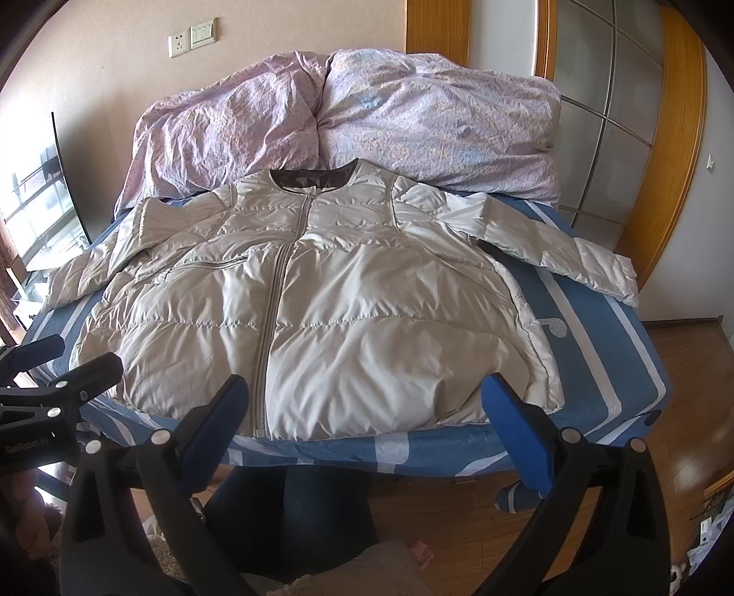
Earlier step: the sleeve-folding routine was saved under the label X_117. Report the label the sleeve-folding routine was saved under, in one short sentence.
The sleeve-folding routine was saved under the label X_117.
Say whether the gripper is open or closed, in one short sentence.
The gripper is open.
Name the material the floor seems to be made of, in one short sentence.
The floor seems to be made of wood.
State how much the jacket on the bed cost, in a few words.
Can't tell from the photo.
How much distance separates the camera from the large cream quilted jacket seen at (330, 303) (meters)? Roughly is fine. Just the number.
0.26
